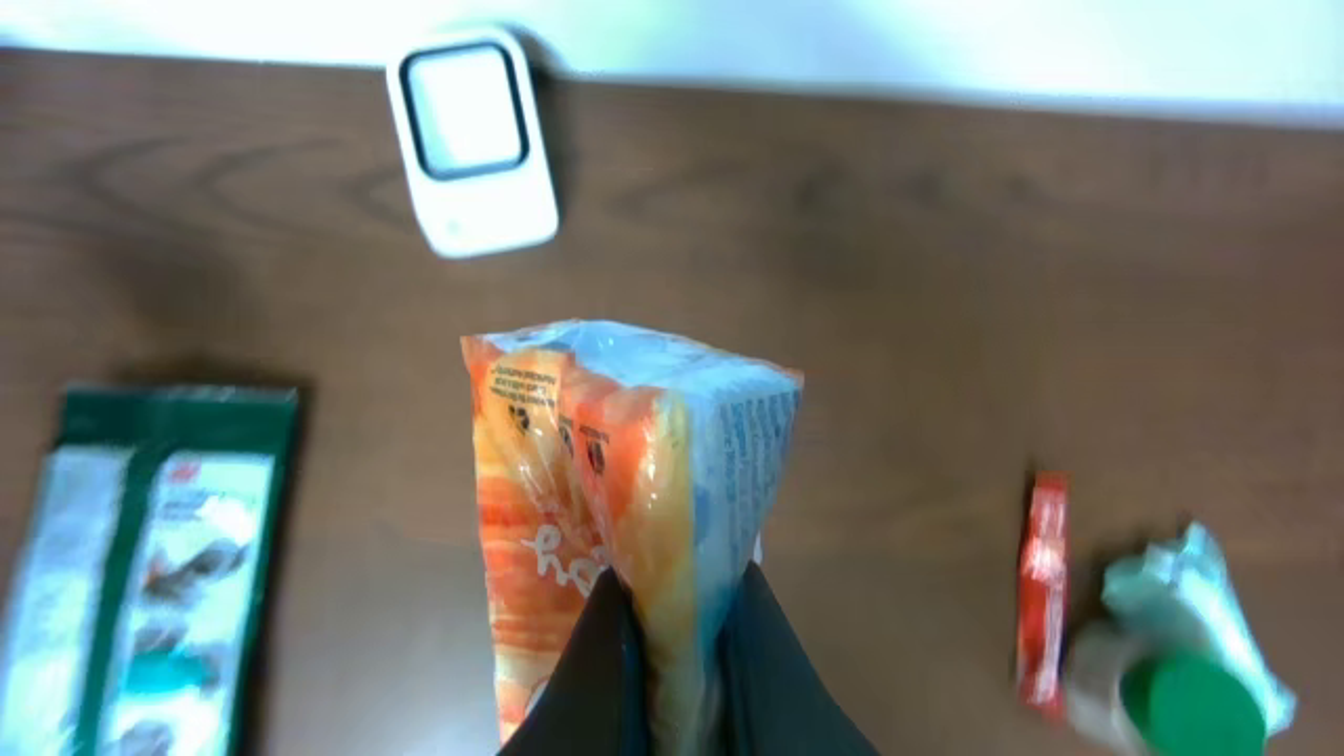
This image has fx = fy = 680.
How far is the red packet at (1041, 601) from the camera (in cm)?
44.9
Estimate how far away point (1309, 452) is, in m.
0.493
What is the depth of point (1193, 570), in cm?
44.0
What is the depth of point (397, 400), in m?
0.469
